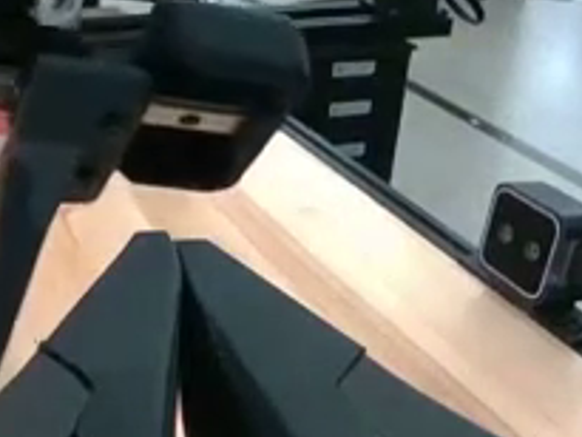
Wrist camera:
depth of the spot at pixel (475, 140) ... 285.0 cm
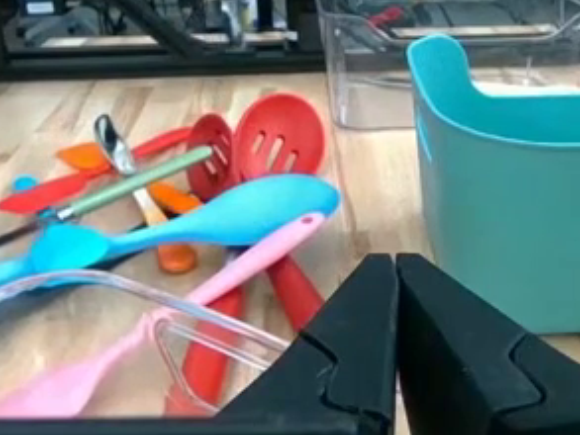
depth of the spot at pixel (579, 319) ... 32.2 cm
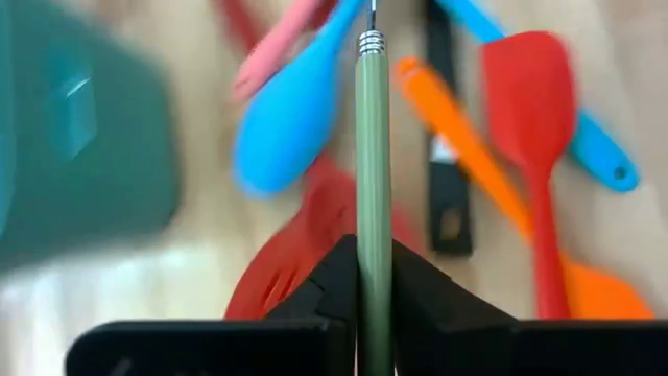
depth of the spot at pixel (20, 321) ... 33.3 cm
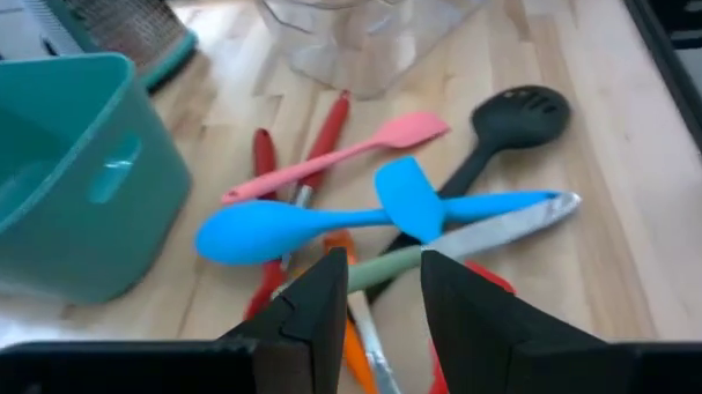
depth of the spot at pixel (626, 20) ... 40.3 cm
